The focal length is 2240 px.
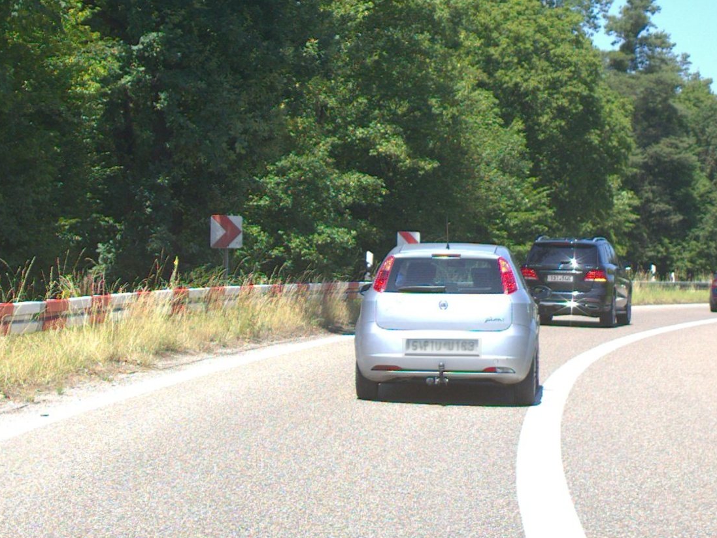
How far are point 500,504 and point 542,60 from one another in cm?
6665

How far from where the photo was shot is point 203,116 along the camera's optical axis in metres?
35.0

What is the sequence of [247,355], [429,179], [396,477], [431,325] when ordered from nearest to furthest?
[396,477] < [431,325] < [247,355] < [429,179]

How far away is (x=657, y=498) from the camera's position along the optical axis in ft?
42.8

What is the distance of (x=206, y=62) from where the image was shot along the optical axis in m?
35.8

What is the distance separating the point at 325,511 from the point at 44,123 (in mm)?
18758

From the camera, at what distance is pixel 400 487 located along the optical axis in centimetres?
1310

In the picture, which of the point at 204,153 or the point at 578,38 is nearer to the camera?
the point at 204,153

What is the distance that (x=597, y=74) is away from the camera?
3087 inches

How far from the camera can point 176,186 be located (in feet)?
117

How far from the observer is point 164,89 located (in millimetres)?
39754

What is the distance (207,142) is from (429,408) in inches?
709

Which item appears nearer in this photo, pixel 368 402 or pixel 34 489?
pixel 34 489

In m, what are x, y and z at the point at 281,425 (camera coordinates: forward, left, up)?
(17.02, 0.59, -1.18)

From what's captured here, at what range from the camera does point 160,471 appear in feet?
44.1

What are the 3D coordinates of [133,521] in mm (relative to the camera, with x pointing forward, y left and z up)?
(11238, 1134, -1261)

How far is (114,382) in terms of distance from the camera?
2084 centimetres

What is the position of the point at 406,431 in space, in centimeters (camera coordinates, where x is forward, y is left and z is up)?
(1697, -36, -122)

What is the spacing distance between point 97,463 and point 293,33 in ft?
77.5

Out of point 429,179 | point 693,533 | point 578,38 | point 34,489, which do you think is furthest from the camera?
point 578,38

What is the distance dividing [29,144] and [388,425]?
13.2 meters

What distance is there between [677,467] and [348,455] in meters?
2.19

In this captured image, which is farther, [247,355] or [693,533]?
[247,355]
